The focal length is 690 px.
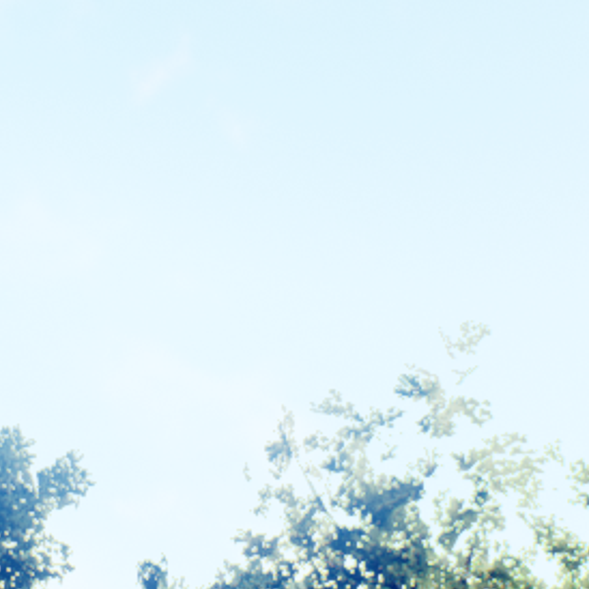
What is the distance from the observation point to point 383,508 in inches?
1019

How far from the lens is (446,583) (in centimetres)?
2532

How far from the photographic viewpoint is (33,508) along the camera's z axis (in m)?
49.7

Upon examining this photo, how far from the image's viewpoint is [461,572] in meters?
25.6
